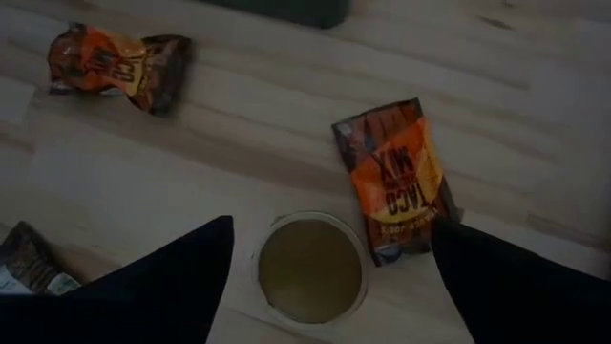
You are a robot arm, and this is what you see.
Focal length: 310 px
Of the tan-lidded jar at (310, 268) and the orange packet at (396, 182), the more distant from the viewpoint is the orange packet.
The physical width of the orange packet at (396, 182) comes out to 0.073m.
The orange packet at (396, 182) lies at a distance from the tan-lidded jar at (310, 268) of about 0.123m.
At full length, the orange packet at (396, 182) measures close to 0.122m.
